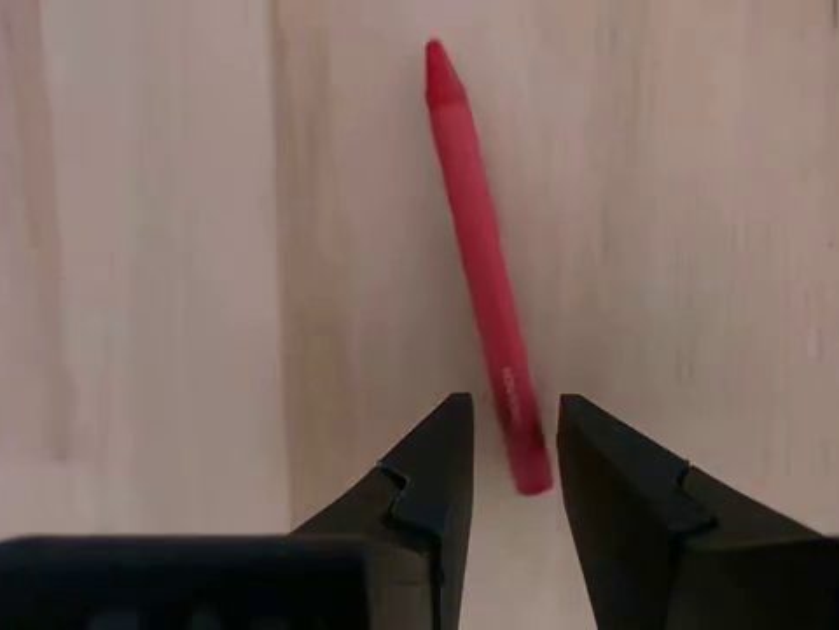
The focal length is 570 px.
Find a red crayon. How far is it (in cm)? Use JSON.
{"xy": [481, 263], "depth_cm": 10.3}
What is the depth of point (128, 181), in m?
0.110
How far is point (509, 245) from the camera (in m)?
0.109
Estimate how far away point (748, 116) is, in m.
0.105
